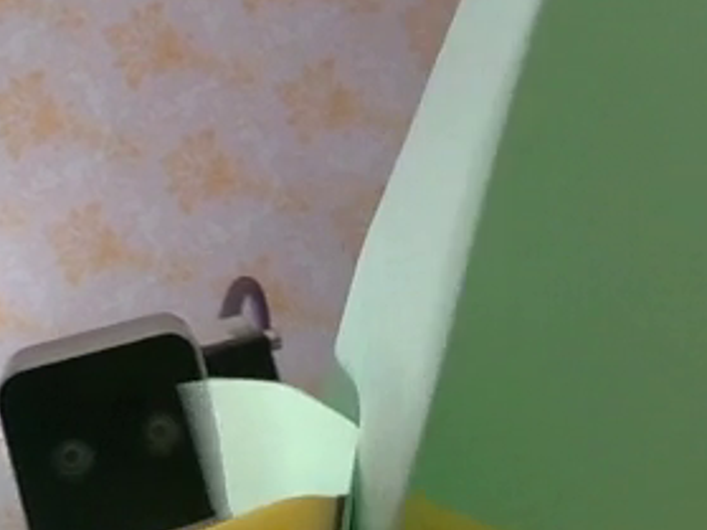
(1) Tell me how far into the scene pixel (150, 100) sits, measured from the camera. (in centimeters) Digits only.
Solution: 66.5
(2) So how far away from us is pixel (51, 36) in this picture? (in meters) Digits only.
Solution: 0.657
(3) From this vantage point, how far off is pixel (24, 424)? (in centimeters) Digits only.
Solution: 20.4
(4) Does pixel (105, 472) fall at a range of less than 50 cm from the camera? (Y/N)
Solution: Y
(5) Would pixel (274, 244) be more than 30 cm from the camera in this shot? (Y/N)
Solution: Y
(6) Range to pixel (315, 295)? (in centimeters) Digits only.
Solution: 69.4
